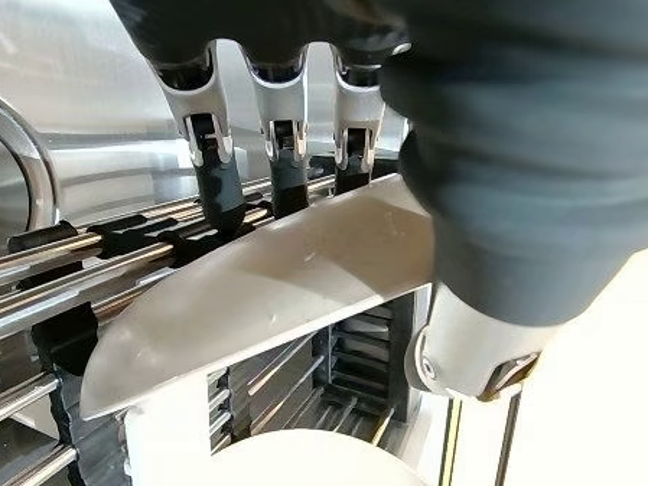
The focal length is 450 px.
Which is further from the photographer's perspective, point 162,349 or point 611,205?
point 162,349

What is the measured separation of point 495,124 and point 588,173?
1.4 centimetres

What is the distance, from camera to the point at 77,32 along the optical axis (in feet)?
1.018

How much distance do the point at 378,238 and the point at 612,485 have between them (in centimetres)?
60.2

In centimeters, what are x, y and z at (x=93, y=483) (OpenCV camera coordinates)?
(-9.0, 9.4, 16.8)

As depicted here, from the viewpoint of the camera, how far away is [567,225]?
0.067 m

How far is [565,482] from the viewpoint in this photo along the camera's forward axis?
558 millimetres

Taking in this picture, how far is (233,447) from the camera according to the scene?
0.763 ft

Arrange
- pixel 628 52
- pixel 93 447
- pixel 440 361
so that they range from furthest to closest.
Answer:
pixel 93 447 → pixel 440 361 → pixel 628 52

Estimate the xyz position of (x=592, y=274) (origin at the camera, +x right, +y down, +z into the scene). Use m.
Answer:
(0.045, 0.005, 0.077)

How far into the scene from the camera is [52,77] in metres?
0.302

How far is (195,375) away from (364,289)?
5.0 cm

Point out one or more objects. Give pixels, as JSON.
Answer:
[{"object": "cream plate", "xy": [261, 287]}]

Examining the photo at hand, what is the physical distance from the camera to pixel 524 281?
80mm

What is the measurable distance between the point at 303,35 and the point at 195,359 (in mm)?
81

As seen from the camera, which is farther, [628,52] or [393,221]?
[393,221]

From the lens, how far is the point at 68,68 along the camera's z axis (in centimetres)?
31.1

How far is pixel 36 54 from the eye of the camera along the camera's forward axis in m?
0.292
